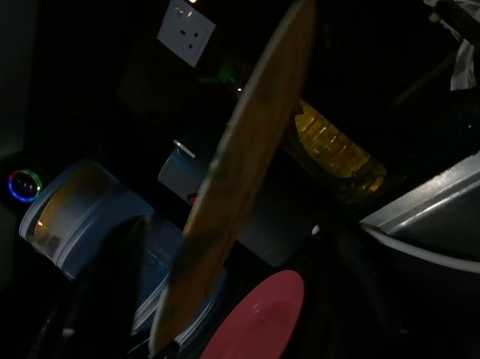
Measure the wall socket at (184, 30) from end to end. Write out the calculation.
True size ≈ 7.9 cm
Edge pixels: (165, 16), (204, 45)
Apparent size = sqrt((204 - 165)^2 + (45 - 16)^2) = 49 px
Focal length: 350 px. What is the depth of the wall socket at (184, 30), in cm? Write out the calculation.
Depth = focal length * true size / apparent size = 350 * 7.9 / 49 = 56.4 cm
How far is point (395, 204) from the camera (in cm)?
41.9
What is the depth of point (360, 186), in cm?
47.4
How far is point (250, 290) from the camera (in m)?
0.61
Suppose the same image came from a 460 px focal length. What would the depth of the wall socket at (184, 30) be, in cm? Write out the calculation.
Depth = focal length * true size / apparent size = 460 * 7.9 / 49 = 74.2 cm
